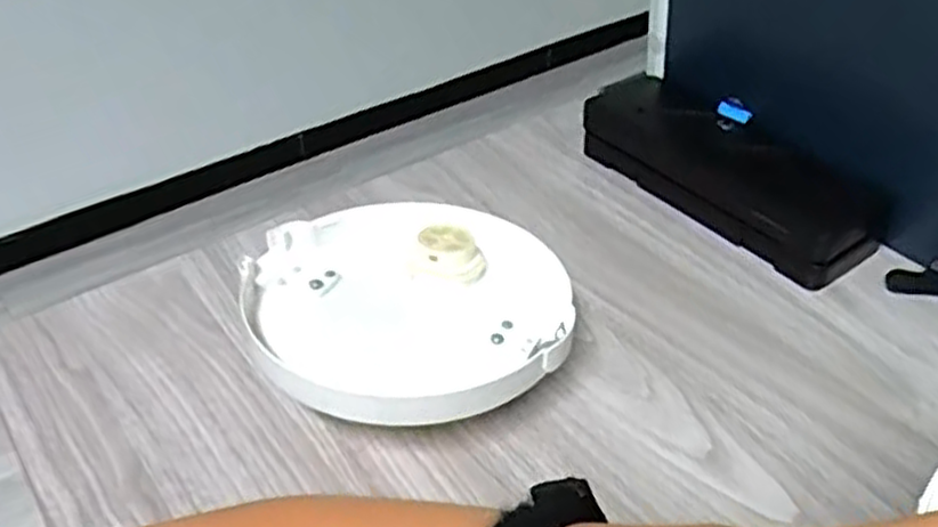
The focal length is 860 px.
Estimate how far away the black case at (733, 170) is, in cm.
69.3
